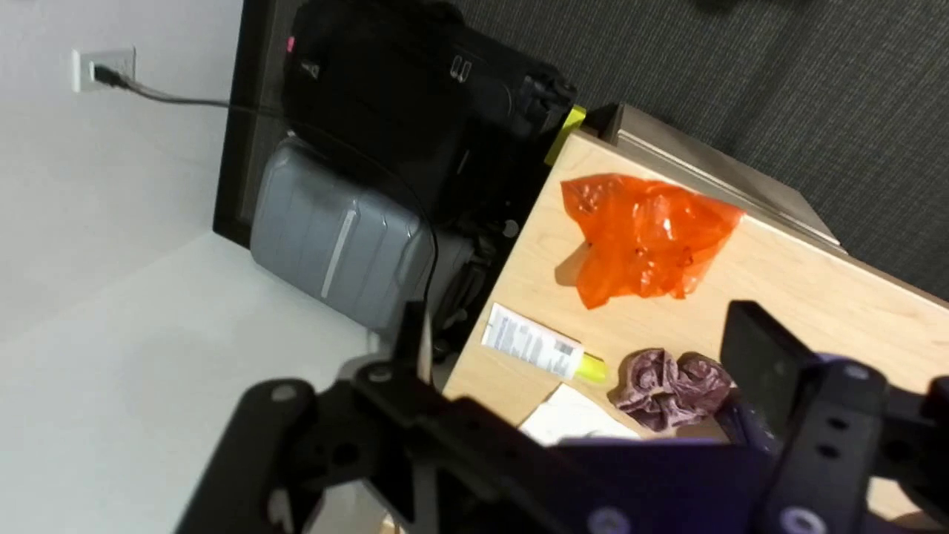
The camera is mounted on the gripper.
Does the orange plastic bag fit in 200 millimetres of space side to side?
yep

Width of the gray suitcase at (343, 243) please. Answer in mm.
468

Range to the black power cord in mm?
951

